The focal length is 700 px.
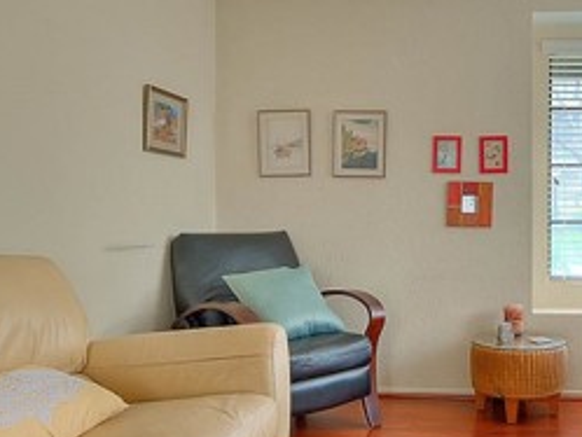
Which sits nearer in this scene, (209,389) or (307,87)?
(209,389)

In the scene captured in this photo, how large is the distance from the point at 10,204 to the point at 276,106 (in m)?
2.04

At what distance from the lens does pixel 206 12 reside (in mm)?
4163

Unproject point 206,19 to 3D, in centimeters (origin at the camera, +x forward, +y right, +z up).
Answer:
(416, -49, 119)

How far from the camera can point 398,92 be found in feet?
13.5

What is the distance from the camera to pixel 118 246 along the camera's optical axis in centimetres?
321

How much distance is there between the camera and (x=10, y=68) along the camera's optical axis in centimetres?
250

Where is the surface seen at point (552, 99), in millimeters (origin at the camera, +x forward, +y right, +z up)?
(4208, 1645, 750)

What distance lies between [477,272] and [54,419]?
278cm

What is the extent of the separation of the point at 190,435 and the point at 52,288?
76 centimetres

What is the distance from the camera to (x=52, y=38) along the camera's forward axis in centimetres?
271

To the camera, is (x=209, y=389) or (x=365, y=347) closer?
(x=209, y=389)

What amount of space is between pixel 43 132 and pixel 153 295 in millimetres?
1167

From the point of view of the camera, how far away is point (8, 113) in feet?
8.18

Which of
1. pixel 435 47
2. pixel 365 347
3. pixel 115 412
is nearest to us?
pixel 115 412

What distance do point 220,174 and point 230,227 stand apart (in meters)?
0.33

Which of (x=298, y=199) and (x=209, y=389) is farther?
(x=298, y=199)

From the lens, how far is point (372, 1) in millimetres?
4113

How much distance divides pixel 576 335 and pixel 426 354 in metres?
0.86

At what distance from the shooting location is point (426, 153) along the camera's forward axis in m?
4.08

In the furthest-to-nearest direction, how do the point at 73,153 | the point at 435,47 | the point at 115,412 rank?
the point at 435,47 > the point at 73,153 > the point at 115,412

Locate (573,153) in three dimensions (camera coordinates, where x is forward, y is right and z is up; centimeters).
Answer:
(419, 177, 41)

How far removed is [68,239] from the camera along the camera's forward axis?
2.85m
